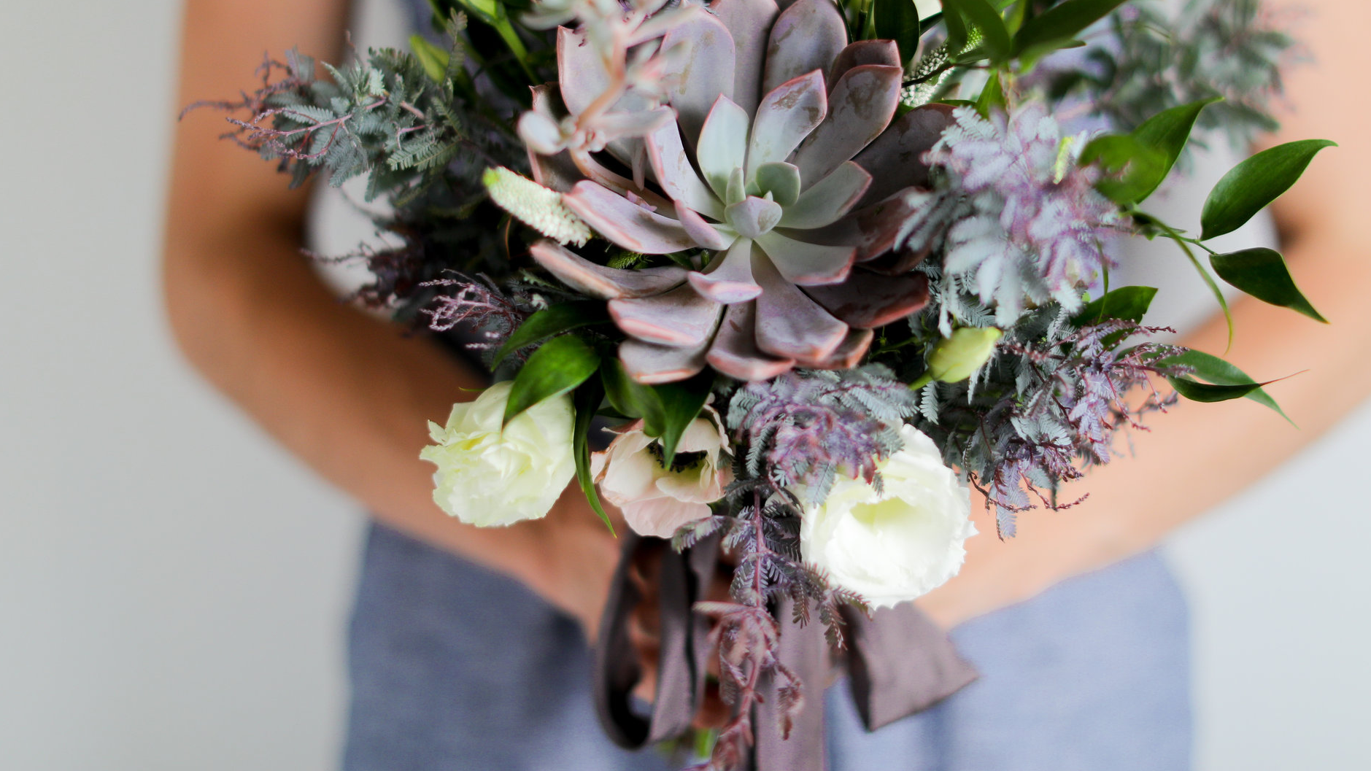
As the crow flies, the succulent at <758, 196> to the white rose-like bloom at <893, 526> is 12.0 centimeters.
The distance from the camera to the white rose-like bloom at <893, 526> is 40.2 centimeters.
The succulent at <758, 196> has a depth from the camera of 40.7 centimeters.
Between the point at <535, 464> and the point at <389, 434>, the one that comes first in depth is the point at <535, 464>.
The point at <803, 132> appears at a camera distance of 40.2 centimeters.
